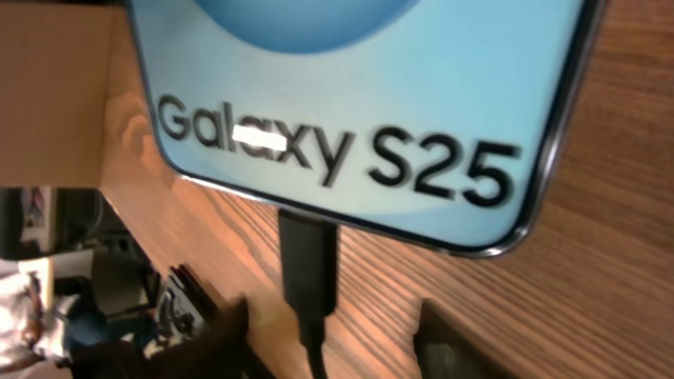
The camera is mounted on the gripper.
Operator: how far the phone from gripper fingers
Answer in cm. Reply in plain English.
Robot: Measured from the fingertips, the phone is 6.6cm away.
